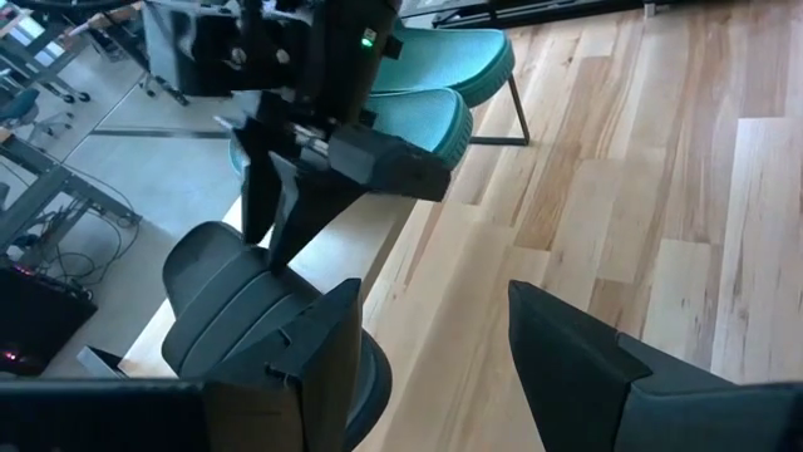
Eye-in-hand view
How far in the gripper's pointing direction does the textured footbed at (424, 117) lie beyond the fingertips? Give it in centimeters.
21.4cm in the pointing direction.
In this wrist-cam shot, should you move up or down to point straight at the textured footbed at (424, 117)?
That's a move up.
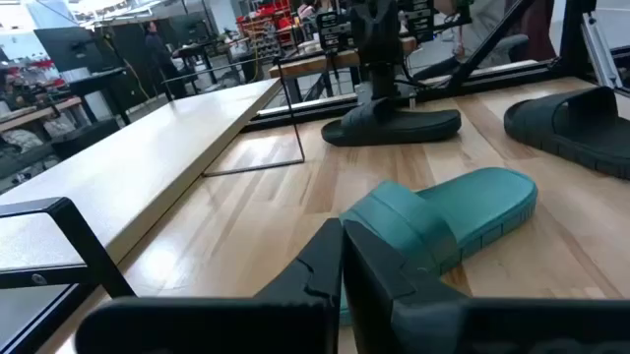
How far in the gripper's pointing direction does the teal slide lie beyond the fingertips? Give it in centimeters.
14.2cm in the pointing direction.
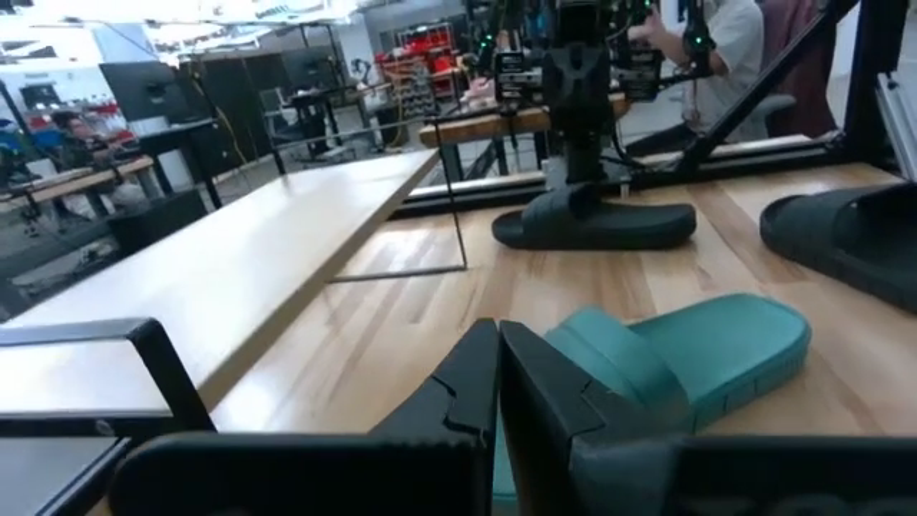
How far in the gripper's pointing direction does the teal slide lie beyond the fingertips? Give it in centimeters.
17.0cm in the pointing direction.
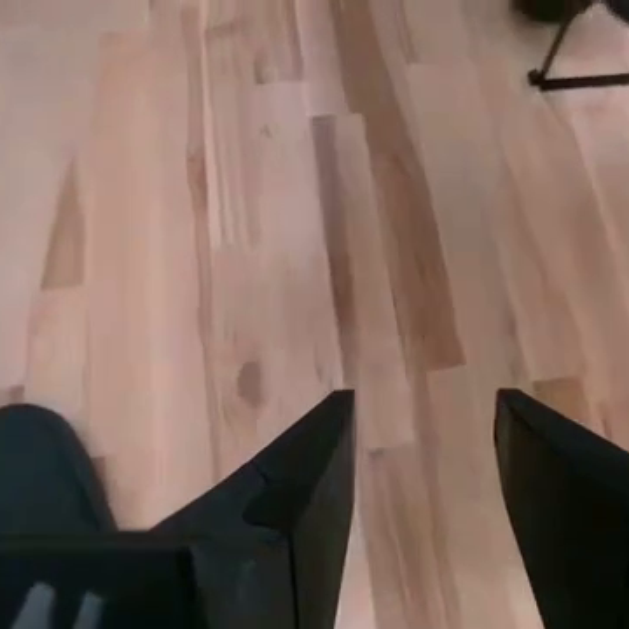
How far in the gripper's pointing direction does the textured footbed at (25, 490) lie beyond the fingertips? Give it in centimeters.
18.1cm in the pointing direction.
